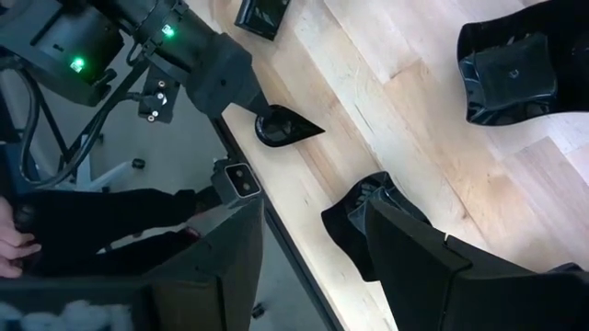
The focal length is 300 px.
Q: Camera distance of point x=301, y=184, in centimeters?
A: 36.0 cm
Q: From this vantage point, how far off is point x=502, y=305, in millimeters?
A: 48 mm
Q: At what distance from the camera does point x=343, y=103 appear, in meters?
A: 0.331 m
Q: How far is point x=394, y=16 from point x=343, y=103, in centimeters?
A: 10.0 cm
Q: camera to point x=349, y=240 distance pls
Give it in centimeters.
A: 31.2 cm
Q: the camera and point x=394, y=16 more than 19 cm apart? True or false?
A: True
